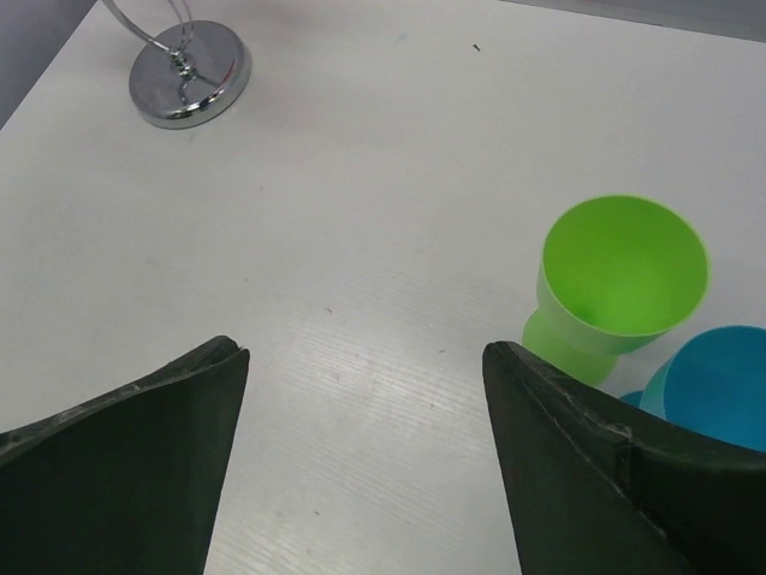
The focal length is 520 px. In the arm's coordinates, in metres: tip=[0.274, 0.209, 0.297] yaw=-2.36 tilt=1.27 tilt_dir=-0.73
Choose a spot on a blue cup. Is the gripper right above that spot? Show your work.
Blue cup: pixel (765, 397)
Spot straight below the gripper: (438, 445)
Error right in the picture ≈ 0.189 m
Error up in the picture ≈ 0.011 m
Picture right, in the arm's axes = (cos(yaw), sin(yaw)) = (cos(-2.36), sin(-2.36)) = (-0.710, -0.704)
Picture up, in the arm's axes = (-sin(yaw), cos(yaw)) = (0.704, -0.710)
Move = error right × picture right + error up × picture up = 0.189 × (-0.710, -0.704) + 0.011 × (0.704, -0.710) = (-0.126, -0.141) m
Target = tip + move = (0.274, 0.209) + (-0.126, -0.141) = (0.148, 0.068) m
Distance to move = √((-0.126)² + (-0.141)²) = 0.189 m
Lined up (within 0.02 m)? 0.189 ≥ 0.02, so no
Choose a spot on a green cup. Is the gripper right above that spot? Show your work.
Green cup: pixel (621, 276)
Spot straight below the gripper: (438, 445)
Error right in the picture ≈ 0.127 m
Error up in the picture ≈ 0.090 m
Picture right, in the arm's axes = (cos(yaw), sin(yaw)) = (cos(-2.36), sin(-2.36)) = (-0.710, -0.704)
Picture up, in the arm's axes = (-sin(yaw), cos(yaw)) = (0.704, -0.710)
Move = error right × picture right + error up × picture up = 0.127 × (-0.710, -0.704) + 0.090 × (0.704, -0.710) = (-0.027, -0.153) m
Target = tip + move = (0.274, 0.209) + (-0.027, -0.153) = (0.247, 0.056) m
Distance to move = √((-0.027)² + (-0.153)²) = 0.155 m
Lined up (within 0.02 m)? 0.155 ≥ 0.02, so no
